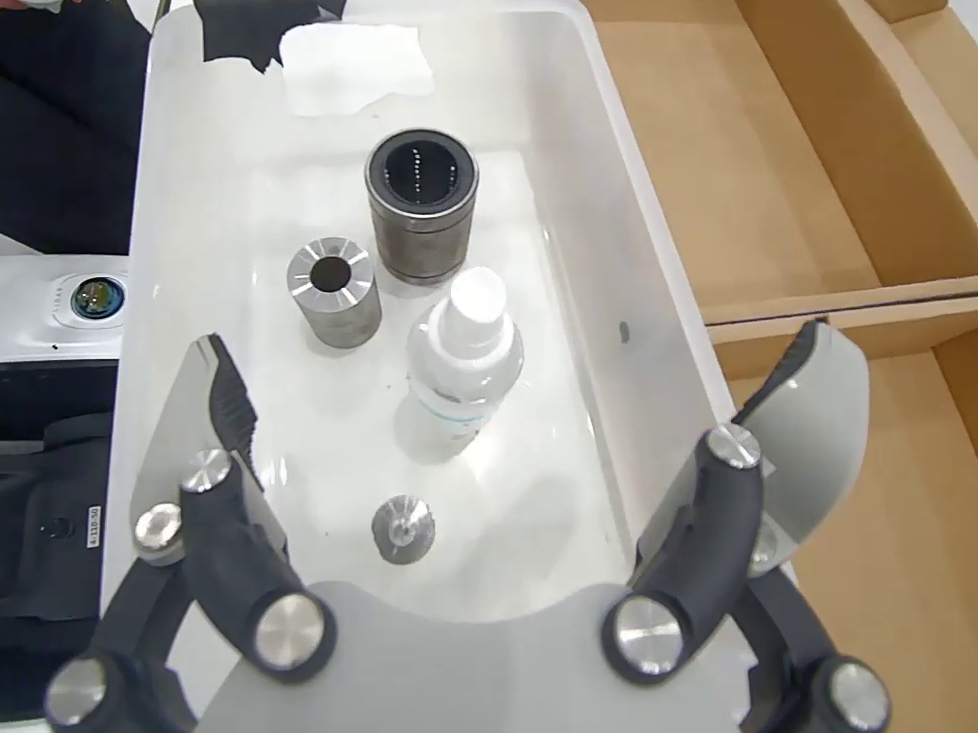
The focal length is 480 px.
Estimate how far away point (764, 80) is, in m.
0.36
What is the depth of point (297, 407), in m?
0.24
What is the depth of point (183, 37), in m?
0.21
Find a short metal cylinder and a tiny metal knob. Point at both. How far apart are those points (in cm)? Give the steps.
Short metal cylinder: at (335, 294), depth ≈ 21.0 cm
Tiny metal knob: at (403, 527), depth ≈ 17.6 cm
Offset in the image plane ≈ 9.4 cm
Depth offset = 21.0 - 17.6 = 3.4 cm
Straight-line distance = sqrt(offset in the image plane^2 + depth offset^2) = sqrt(9.4^2 + 3.4^2) = 10.0 cm
